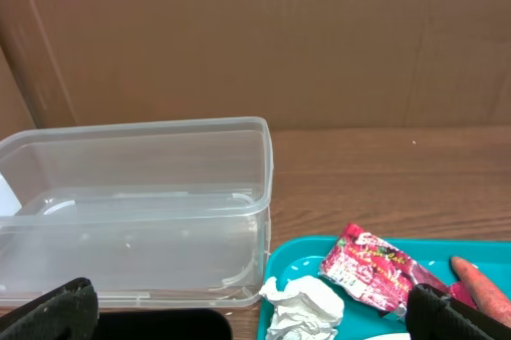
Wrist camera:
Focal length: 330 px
[request] What left-right shift would put the TCP in line with the orange carrot? (Unit: cm)
[reply] Close to 18.7 cm to the right.
[request] Camera-to-orange carrot range? (Unit: cm)
[reply] About 24.8 cm from the camera.
[request] Would you say the white tissue is left or right of the gripper?
[reply] I'm going with right.
[request] how much left or right till im lined up with the crinkled red snack wrapper at pixel x=366, y=265
(Unit: cm)
[reply] Looks like 10.3 cm to the right.
[request] Would moving the gripper 6 cm in its pointing direction leave it still before the white tissue?
[reply] Yep.
[request] how far till the fingertips are even with the crinkled red snack wrapper at pixel x=366, y=265
(Unit: cm)
[reply] 15.8 cm along the approach axis.
